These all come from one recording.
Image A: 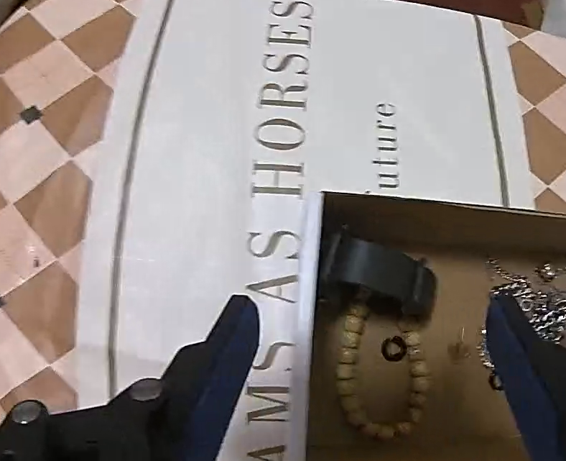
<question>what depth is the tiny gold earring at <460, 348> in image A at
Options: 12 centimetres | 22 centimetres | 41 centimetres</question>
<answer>22 centimetres</answer>
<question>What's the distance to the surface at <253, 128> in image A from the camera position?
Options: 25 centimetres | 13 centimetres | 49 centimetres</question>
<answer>25 centimetres</answer>
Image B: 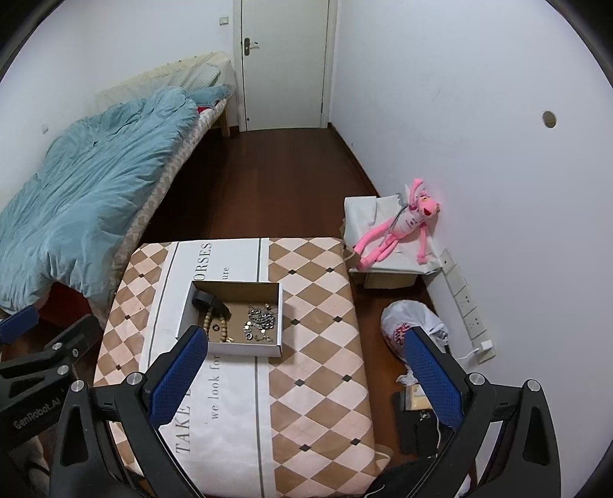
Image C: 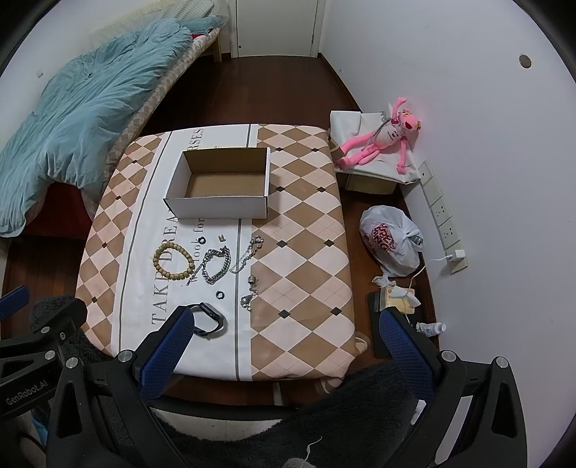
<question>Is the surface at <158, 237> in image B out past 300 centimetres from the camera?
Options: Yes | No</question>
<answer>No</answer>
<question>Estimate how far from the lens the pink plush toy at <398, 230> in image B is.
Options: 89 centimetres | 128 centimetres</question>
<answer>89 centimetres</answer>
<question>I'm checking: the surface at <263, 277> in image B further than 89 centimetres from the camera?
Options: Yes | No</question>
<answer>No</answer>
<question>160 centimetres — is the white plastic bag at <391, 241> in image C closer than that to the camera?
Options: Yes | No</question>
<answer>Yes</answer>
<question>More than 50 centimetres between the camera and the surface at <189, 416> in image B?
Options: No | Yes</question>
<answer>No</answer>
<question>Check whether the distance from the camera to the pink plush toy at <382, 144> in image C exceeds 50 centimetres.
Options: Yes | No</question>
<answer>Yes</answer>
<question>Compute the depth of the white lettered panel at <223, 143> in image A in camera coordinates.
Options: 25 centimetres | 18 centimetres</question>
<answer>25 centimetres</answer>
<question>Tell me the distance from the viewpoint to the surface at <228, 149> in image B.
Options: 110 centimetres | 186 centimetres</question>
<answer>186 centimetres</answer>
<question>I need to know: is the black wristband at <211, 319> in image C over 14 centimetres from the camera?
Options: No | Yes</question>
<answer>Yes</answer>
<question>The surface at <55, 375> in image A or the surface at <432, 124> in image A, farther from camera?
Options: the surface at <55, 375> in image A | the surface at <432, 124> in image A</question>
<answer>the surface at <432, 124> in image A</answer>
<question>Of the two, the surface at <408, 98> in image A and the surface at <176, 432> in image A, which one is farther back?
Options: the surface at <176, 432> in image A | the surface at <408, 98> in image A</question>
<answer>the surface at <408, 98> in image A</answer>
